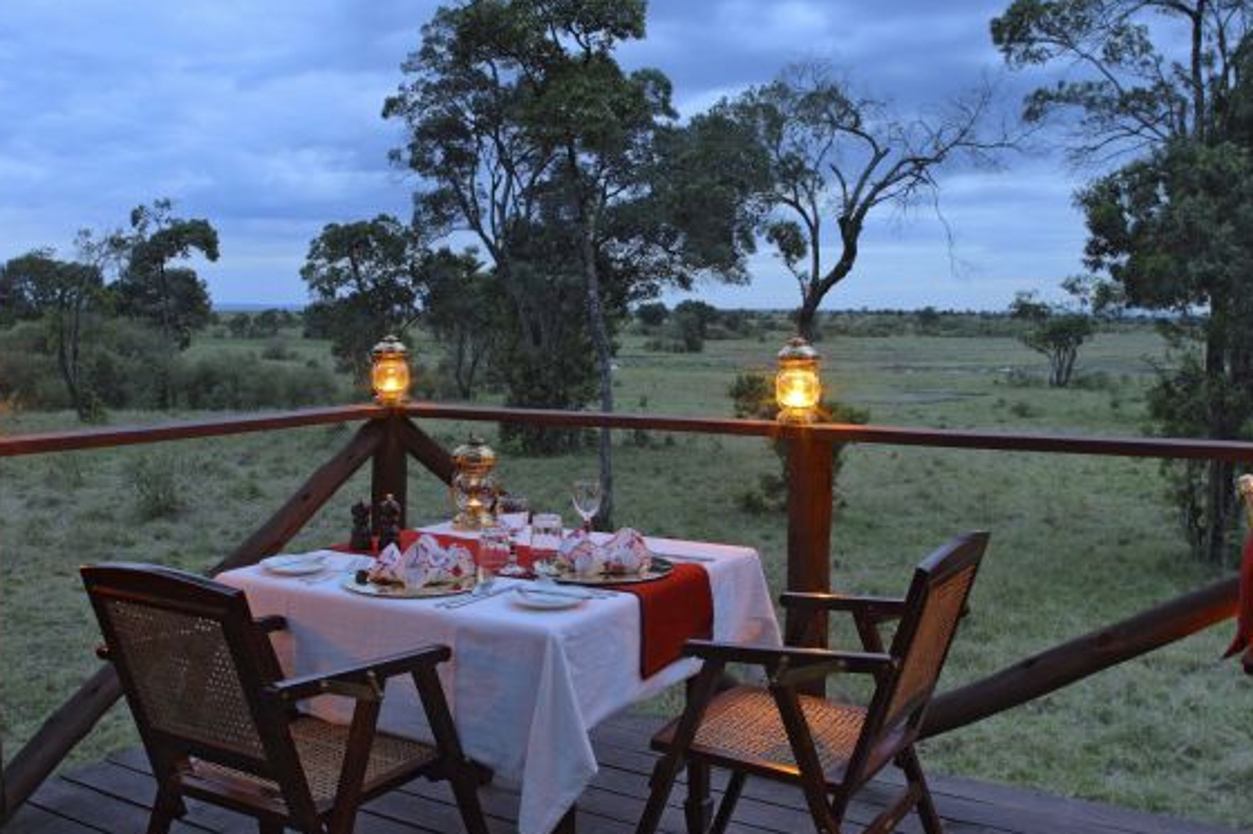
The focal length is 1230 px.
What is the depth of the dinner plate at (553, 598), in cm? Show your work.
Endpoints: (511, 594), (587, 601)
Physical size ~ 17.3 cm
Apparent size = sqrt((587 - 511)**2 + (601 - 594)**2) = 76 px
Distance = focal length * physical size / apparent size = 1230 * 17.3 / 76 = 280.0 cm
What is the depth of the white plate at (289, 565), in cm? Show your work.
Endpoints: (259, 567), (329, 561)
Physical size ~ 18.1 cm
Apparent size = sqrt((329 - 259)**2 + (567 - 561)**2) = 70 px
Distance = focal length * physical size / apparent size = 1230 * 18.1 / 70 = 318.0 cm
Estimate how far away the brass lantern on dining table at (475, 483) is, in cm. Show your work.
Endpoints: (473, 436), (476, 531)
Physical size ~ 29.3 cm
Apparent size = sqrt((476 - 473)**2 + (531 - 436)**2) = 95 px
Distance = focal length * physical size / apparent size = 1230 * 29.3 / 95 = 379.4 cm
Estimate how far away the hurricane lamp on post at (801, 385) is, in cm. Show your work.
Endpoints: (799, 338), (799, 423)
Physical size ~ 27.0 cm
Apparent size = 423 - 338 = 85 px
Distance = focal length * physical size / apparent size = 1230 * 27.0 / 85 = 390.7 cm
